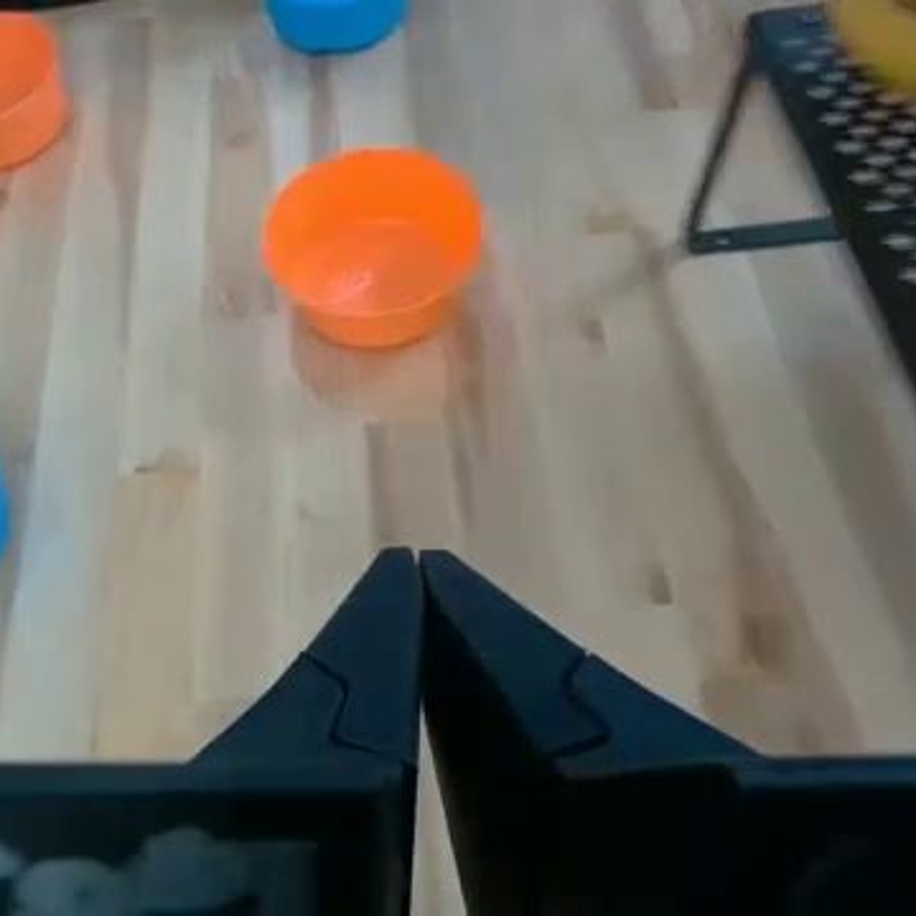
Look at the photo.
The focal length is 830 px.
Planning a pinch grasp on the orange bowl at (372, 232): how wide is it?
It measures about 4.5 in.
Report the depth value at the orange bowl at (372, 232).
Looks like 19.0 in.
